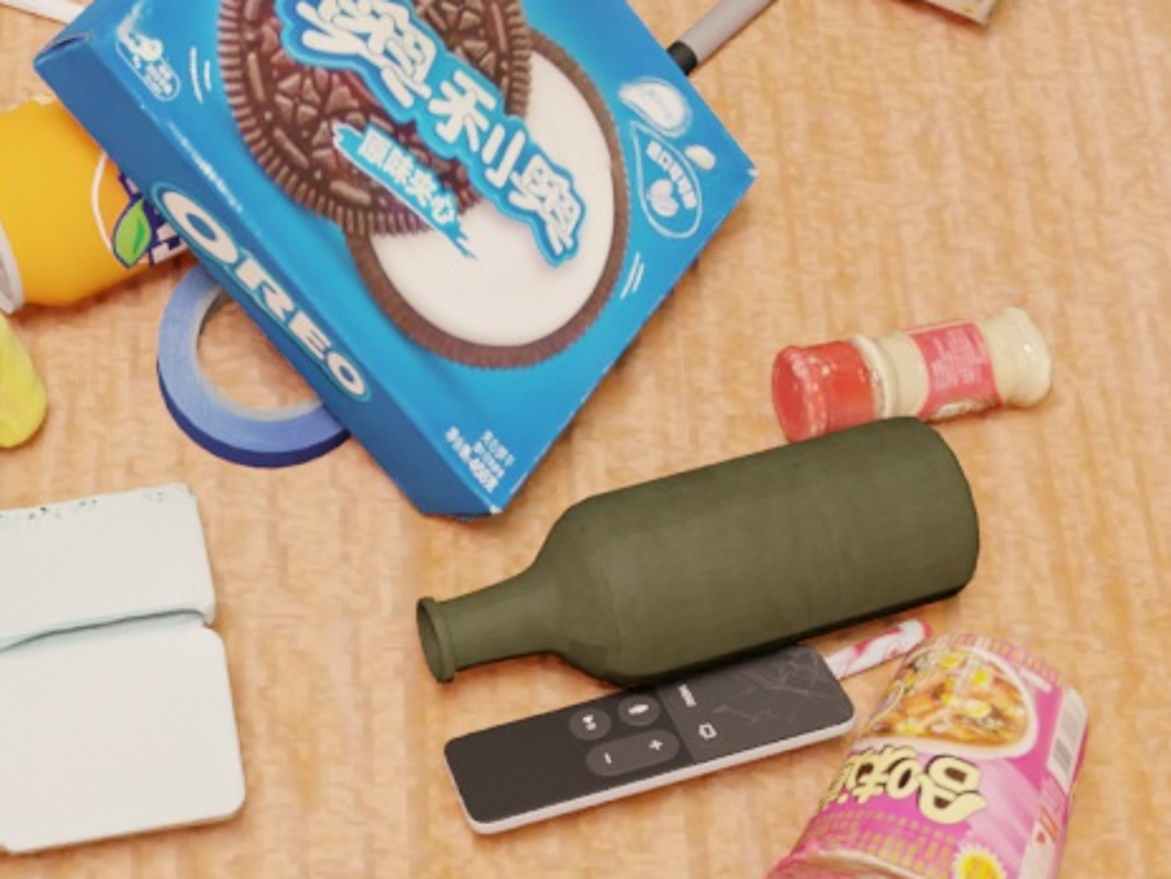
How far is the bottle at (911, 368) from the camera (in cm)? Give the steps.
Opposite edges: (773, 398), (1050, 353)
True size parallel to the image plane ≈ 11.2 cm
Apparent size = sqrt((1050 - 773)^2 + (398 - 353)^2) = 281 px
Focal length ≈ 2320 px
Depth = focal length * true size / apparent size = 2320 * 11.2 / 281 = 92.5 cm
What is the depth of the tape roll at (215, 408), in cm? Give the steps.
Opposite edges: (177, 282), (328, 453)
True size parallel to the image plane ≈ 9.0 cm
Apparent size = sqrt((328 - 177)^2 + (453 - 282)^2) = 228 px
Depth = focal length * true size / apparent size = 2320 * 9.0 / 228 = 91.6 cm
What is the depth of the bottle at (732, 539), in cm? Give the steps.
Opposite edges: (420, 649), (971, 489)
True size parallel to the image plane ≈ 21.2 cm
Apparent size = sqrt((971 - 420)^2 + (649 - 489)^2) = 574 px
Depth = focal length * true size / apparent size = 2320 * 21.2 / 574 = 85.7 cm
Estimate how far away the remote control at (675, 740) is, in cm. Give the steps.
Opposite edges: (456, 792), (842, 686)
True size parallel to the image plane ≈ 14.4 cm
Apparent size = sqrt((842 - 456)^2 + (792 - 686)^2) = 400 px
Depth = focal length * true size / apparent size = 2320 * 14.4 / 400 = 83.5 cm
